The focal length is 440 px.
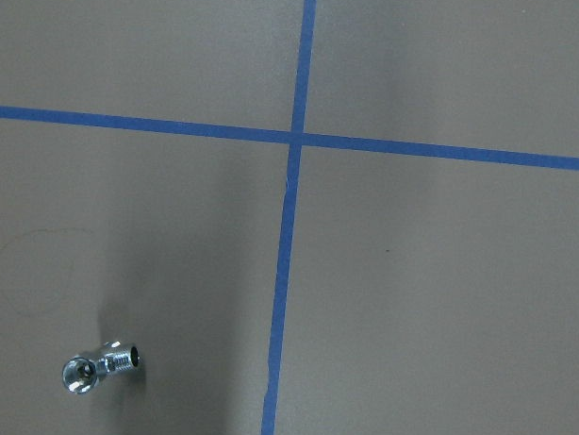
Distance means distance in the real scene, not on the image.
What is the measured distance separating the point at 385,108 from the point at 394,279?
13.9 cm

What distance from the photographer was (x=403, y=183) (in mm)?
351

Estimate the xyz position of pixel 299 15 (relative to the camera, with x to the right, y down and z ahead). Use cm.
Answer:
(0.8, -16.6, 35.9)

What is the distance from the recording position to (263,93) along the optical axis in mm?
355

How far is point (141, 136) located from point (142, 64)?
60 mm

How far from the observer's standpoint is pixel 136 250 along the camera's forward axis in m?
0.348

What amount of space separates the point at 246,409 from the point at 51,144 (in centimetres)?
26.5

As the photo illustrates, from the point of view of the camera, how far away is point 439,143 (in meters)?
0.353

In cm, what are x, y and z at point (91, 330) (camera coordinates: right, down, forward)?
(-15.7, 9.0, 34.4)

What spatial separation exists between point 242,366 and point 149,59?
0.260m

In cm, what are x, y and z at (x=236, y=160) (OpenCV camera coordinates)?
(-4.3, -4.6, 35.2)

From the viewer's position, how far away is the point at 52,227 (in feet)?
1.147

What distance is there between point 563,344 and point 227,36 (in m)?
0.366

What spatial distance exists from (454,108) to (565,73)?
96 millimetres

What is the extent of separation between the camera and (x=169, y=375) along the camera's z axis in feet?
1.122

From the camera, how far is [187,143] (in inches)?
13.91

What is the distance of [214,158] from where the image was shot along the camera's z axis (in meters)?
0.353

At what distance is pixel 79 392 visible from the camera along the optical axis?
28.2 centimetres
